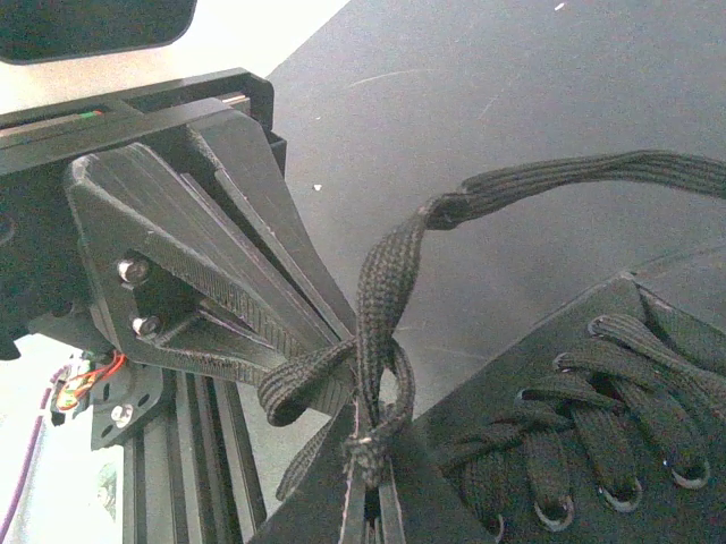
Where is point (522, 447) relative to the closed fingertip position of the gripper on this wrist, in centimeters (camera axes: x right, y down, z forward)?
(4.1, 1.3, 2.2)

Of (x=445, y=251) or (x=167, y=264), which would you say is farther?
(x=445, y=251)

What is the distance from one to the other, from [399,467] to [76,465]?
33.1 cm

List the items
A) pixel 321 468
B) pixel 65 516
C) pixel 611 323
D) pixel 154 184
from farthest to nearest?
pixel 65 516 > pixel 611 323 > pixel 154 184 > pixel 321 468

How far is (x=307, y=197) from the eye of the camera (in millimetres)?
332

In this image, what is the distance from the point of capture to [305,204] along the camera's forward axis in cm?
32.9

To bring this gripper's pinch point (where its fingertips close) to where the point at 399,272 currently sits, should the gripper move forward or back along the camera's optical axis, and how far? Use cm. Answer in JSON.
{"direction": "back", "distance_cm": 1.9}

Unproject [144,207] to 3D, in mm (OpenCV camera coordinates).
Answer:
(-46, -14, 96)

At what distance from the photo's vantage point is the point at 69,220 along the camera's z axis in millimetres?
104

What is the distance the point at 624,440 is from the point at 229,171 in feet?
0.381

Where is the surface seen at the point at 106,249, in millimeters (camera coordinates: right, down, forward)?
(-60, -6, 105)

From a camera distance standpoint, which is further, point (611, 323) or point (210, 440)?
point (210, 440)

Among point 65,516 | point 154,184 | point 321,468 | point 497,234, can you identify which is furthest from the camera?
point 65,516

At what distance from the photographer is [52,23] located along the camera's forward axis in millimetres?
92

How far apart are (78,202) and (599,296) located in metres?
0.148

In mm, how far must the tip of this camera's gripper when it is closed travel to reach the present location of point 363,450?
24

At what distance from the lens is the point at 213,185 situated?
0.114 metres

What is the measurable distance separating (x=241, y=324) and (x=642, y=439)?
107 millimetres

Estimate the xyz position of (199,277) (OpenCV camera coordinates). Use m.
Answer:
(-0.036, 0.001, 0.101)

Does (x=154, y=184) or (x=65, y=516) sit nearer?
(x=154, y=184)

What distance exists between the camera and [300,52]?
0.492 metres

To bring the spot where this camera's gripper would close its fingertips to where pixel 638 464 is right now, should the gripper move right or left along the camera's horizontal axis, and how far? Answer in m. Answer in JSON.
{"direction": "right", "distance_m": 0.064}

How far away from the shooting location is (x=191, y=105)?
0.403 feet

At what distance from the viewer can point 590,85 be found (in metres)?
0.241

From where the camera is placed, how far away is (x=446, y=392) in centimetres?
19.5

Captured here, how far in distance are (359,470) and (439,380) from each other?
0.137 metres

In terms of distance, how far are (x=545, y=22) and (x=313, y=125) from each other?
7.57 inches
